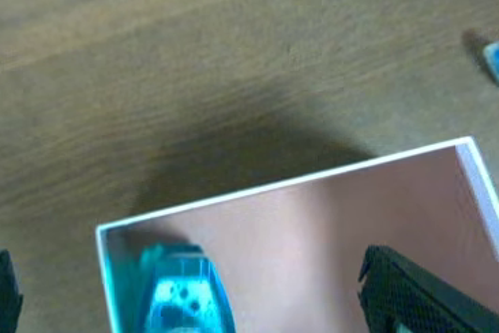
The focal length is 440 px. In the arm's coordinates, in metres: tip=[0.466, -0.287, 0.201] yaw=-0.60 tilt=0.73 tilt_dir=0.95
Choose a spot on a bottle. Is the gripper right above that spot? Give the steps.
Bottle: at (187, 262)
Spot straight below the gripper: (189, 257)
Error right in the picture ≈ 0.000 m
Error up in the picture ≈ -0.001 m
Picture right, in the arm's axes = (cos(yaw), sin(yaw)) = (cos(-0.60), sin(-0.60)) = (0.825, -0.565)
Picture up, in the arm's axes = (-sin(yaw), cos(yaw)) = (0.565, 0.825)
Move = error right × picture right + error up × picture up = 0.000 × (0.825, -0.565) + (-0.001) × (0.565, 0.825) = (-0.001, -0.001) m
Goal = tip + move = (0.466, -0.287) + (-0.001, -0.001) = (0.465, -0.288) m
Distance to move = √((-0.001)² + (-0.001)²) = 0.001 m
Lined up (within 0.02 m)? 0.001 < 0.02, so yes
